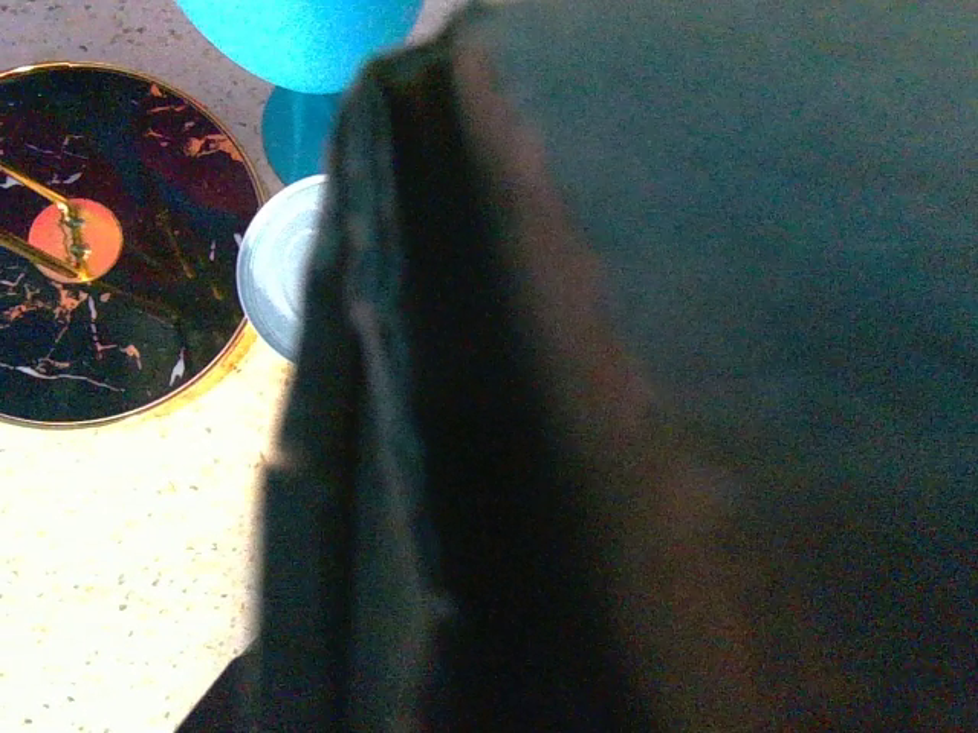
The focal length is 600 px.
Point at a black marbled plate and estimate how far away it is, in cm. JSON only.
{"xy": [89, 351], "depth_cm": 23.8}
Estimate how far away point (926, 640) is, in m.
0.174
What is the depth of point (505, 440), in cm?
17.7
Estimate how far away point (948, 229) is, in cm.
20.7
